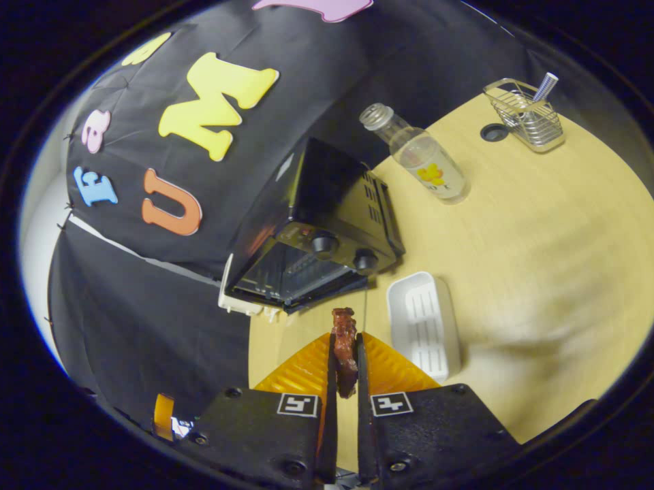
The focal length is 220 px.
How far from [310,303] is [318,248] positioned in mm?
236

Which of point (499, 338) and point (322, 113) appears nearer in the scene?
point (499, 338)

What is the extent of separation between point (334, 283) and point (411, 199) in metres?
0.235

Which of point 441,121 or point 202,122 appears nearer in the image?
point 441,121

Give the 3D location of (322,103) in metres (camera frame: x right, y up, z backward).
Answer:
(-0.018, 0.402, -0.437)

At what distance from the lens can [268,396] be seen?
0.061 metres

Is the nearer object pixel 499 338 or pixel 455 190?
pixel 499 338

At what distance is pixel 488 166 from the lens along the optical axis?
0.258 m

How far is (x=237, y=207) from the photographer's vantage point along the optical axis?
0.748m

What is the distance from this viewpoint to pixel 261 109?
17.92 inches

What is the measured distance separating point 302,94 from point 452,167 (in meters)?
0.420

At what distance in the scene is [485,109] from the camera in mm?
278

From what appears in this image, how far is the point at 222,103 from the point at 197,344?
3.832 ft

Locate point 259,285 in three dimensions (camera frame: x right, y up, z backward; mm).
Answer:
(-156, -104, -476)

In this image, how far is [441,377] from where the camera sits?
189 mm

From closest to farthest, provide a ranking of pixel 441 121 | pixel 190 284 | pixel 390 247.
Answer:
pixel 390 247 → pixel 441 121 → pixel 190 284

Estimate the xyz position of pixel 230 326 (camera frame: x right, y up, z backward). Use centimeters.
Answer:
(-45.4, -42.3, -88.2)

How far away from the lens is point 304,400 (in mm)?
60

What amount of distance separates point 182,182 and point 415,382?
0.863 m

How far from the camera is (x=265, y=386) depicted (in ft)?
0.245

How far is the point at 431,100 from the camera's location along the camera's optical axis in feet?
1.288

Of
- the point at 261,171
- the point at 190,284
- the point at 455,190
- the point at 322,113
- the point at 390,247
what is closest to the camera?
the point at 455,190

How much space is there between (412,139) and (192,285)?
3.209 ft
